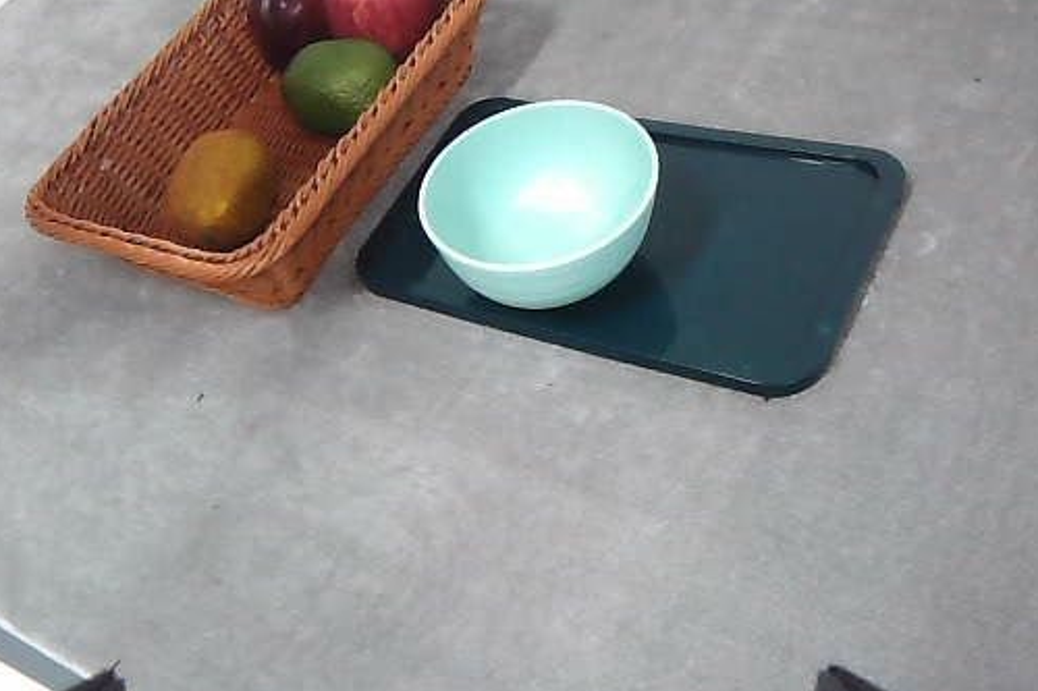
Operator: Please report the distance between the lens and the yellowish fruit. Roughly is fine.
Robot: 54 centimeters.
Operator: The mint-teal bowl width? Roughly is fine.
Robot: 12 centimeters.
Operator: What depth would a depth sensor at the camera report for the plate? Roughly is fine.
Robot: 48 centimeters.
